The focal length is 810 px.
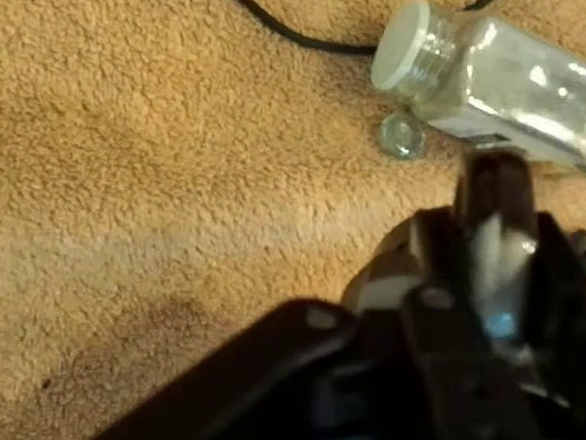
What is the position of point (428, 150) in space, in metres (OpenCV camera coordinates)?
(0.056, -0.028, 0.329)

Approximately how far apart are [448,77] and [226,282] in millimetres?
113

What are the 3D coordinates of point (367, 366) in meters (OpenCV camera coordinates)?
(0.011, 0.021, 0.120)

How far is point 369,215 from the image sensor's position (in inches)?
12.65

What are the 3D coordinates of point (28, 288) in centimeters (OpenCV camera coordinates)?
(-9.1, 2.3, 28.8)

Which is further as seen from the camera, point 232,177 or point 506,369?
point 232,177

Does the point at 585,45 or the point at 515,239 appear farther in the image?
the point at 585,45

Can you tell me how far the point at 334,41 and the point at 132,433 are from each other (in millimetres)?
244

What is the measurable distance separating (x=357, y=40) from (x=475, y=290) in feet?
0.651

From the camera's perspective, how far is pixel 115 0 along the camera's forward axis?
0.296 metres

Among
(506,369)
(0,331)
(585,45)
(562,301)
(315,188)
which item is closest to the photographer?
(506,369)

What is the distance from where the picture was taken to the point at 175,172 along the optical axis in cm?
29.6

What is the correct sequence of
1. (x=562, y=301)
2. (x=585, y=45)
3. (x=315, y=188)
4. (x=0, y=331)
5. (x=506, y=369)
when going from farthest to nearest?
(x=585, y=45)
(x=315, y=188)
(x=0, y=331)
(x=562, y=301)
(x=506, y=369)

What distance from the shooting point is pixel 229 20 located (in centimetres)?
30.7

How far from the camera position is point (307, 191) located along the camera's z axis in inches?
12.21

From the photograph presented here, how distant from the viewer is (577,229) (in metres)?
0.346

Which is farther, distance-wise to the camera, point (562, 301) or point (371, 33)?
point (371, 33)

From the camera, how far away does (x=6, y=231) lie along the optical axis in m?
0.283

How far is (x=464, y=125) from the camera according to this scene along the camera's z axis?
311 millimetres

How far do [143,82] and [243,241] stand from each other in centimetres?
6.9

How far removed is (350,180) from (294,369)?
208mm

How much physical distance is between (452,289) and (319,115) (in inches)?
7.73

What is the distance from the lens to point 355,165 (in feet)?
1.032
